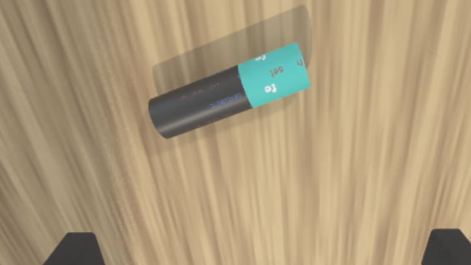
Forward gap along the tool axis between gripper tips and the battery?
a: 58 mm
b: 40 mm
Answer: a: 58 mm
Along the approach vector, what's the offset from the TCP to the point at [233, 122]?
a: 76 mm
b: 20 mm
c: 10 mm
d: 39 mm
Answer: a: 76 mm
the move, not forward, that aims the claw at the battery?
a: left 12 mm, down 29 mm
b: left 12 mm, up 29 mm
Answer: b: left 12 mm, up 29 mm
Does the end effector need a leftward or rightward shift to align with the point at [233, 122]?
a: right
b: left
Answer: b: left
